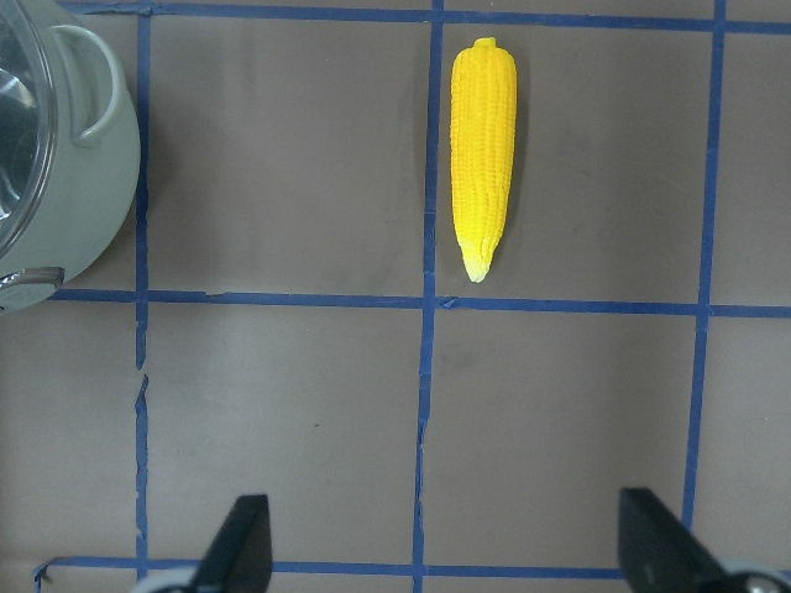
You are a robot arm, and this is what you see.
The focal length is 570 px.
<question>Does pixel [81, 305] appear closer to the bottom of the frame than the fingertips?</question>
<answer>no</answer>
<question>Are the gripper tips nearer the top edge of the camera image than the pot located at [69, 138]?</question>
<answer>no</answer>
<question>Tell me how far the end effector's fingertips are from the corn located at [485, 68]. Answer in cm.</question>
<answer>36 cm</answer>
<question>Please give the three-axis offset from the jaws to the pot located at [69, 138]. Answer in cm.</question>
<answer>left by 22 cm, up by 14 cm, forward by 21 cm</answer>
